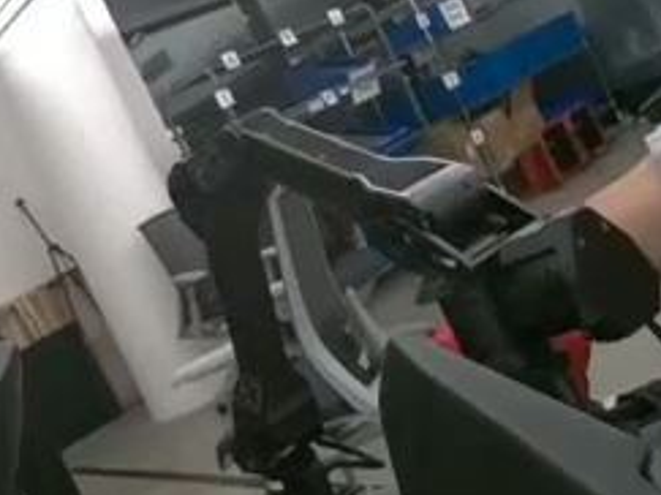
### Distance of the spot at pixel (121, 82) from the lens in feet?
14.1 feet

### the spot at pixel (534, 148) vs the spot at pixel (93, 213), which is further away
the spot at pixel (534, 148)

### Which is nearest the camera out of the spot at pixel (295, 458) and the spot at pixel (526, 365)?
the spot at pixel (526, 365)

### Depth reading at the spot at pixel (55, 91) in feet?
13.7 feet

